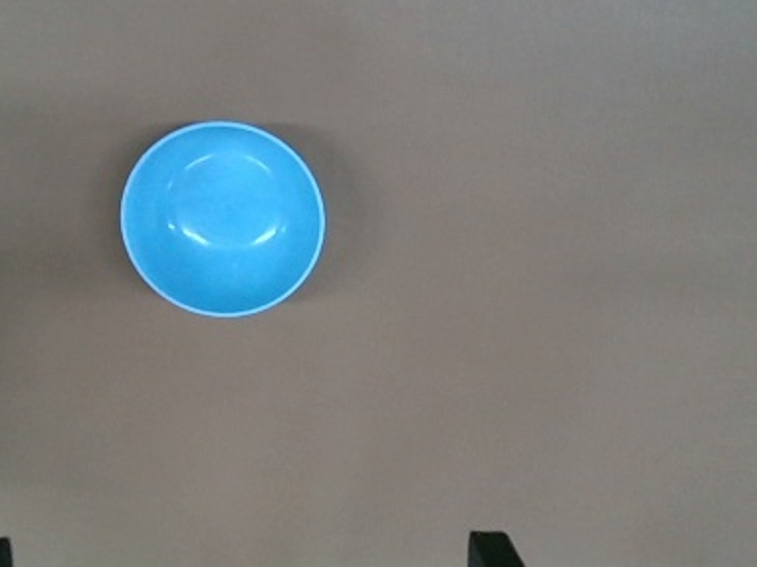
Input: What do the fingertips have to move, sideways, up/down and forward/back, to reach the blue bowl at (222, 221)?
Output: I'd say 4.0 cm left, 5.5 cm up and 38.8 cm forward.
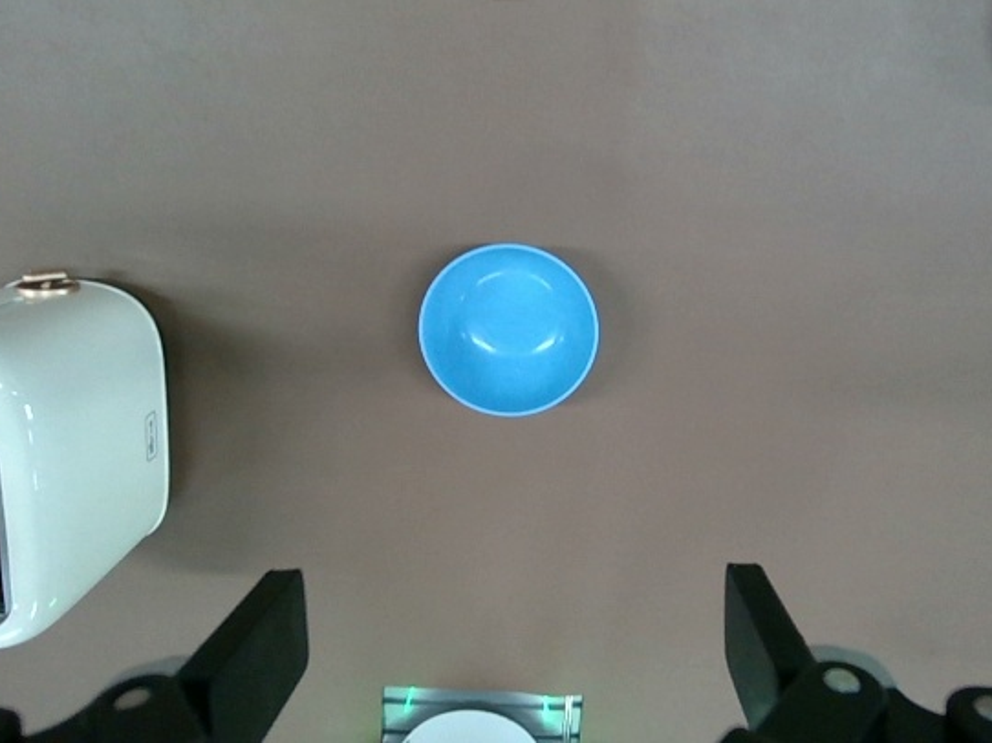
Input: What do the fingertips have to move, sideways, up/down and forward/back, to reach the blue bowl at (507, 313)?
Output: I'd say 3.5 cm left, 2.5 cm up and 40.7 cm forward.
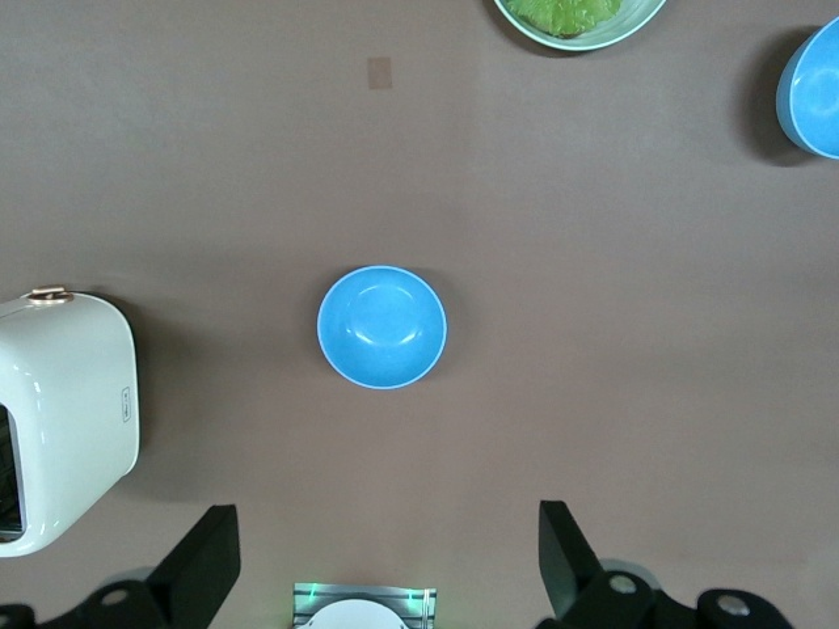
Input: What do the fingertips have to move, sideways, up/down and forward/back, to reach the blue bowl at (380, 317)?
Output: I'd say 3.8 cm left, 3.0 cm up and 40.6 cm forward.
